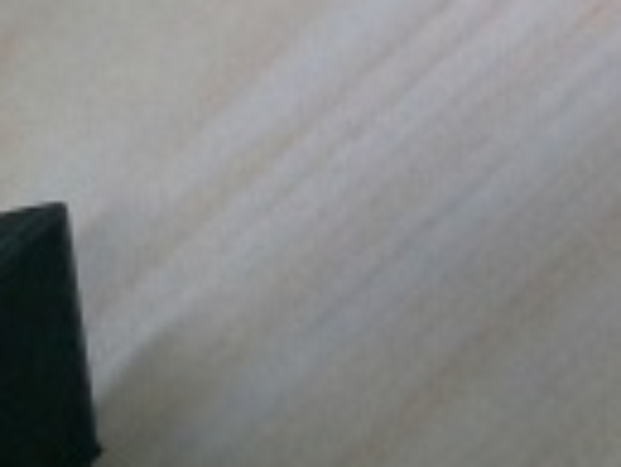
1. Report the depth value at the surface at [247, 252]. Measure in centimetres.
I'd say 10.7 cm.
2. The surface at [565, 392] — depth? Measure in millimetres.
Somewhere near 96 mm.
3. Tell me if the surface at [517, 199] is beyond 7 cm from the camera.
Yes
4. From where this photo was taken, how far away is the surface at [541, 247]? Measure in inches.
I'd estimate 4.0 in.
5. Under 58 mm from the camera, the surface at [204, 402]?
No
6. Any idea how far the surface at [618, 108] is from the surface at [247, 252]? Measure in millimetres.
roughly 41 mm
